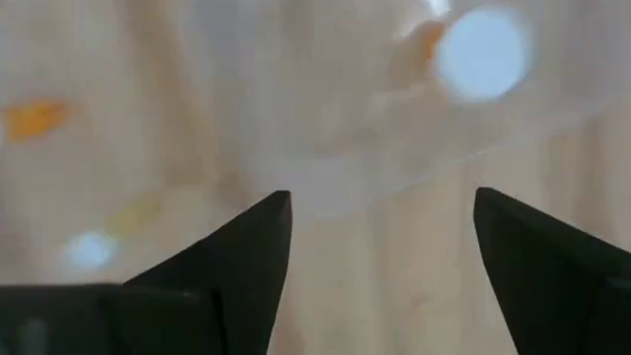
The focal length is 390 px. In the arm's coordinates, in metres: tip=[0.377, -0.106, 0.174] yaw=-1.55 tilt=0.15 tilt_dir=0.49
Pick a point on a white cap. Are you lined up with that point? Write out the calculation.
White cap: pixel (483, 51)
Spot straight below the gripper: (366, 112)
Offset right in the picture ≈ 0.057 m
Offset up in the picture ≈ 0.043 m
Picture right, in the arm's axes = (cos(yaw), sin(yaw)) = (cos(-1.55), sin(-1.55)) = (0.021, -1.000)
Picture up, in the arm's axes = (-sin(yaw), cos(yaw)) = (1.000, 0.021)
Move = offset right × picture right + offset up × picture up = 0.057 × (0.021, -1.000) + 0.043 × (1.000, 0.021) = (0.044, -0.056) m
Target = tip + move = (0.377, -0.106) + (0.044, -0.056) = (0.421, -0.162) m
Length of the move = √(0.044² + (-0.056)²) = 0.071 m
Lined up (within 0.02 m)? 0.071 ≥ 0.02, so no
